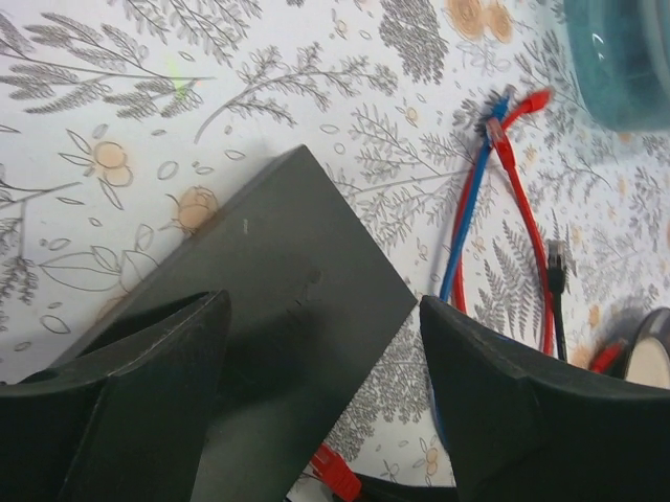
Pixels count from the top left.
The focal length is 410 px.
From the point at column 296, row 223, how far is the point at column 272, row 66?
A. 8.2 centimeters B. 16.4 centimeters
A
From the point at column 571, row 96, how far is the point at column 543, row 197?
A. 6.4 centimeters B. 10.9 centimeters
B
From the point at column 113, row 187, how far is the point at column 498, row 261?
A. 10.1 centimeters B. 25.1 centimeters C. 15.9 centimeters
B
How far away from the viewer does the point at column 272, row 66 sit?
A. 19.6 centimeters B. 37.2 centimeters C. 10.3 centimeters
A
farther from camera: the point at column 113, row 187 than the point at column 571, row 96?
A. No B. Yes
A
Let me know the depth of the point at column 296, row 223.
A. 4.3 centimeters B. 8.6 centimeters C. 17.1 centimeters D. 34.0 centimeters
C
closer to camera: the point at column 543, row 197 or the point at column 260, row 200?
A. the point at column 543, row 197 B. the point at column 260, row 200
B
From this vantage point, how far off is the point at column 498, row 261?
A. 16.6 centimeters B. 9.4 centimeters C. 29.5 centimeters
C
